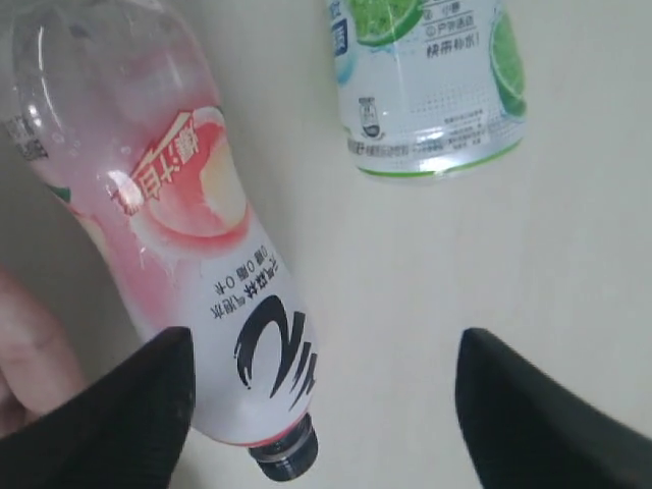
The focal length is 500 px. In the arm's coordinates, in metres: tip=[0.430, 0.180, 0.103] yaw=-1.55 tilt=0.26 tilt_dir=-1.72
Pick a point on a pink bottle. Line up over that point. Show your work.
Pink bottle: at (195, 245)
Going straight down, the gripper lands at: (257, 193)
Error right in the image ≈ -0.029 m
Error up in the image ≈ 0.006 m, ignoring height (the point only appears below the landing spot because of the viewpoint)
Image right, in the arm's axes = (cos(yaw), sin(yaw)) = (cos(-1.55), sin(-1.55)) = (0.021, -1.000)
Image up, in the arm's axes = (-sin(yaw), cos(yaw)) = (1.000, 0.021)
Move = error right * image right + error up * image up = -0.029 * (0.021, -1.000) + 0.006 * (1.000, 0.021) = (0.005, 0.029) m
Goal = tip + move = (0.430, 0.180) + (0.005, 0.029) = (0.435, 0.209) m
Distance to move = sqrt(0.005^2 + 0.029^2) = 0.029 m
Already lined up (within 0.02 m)? 0.029 >= 0.02, so no
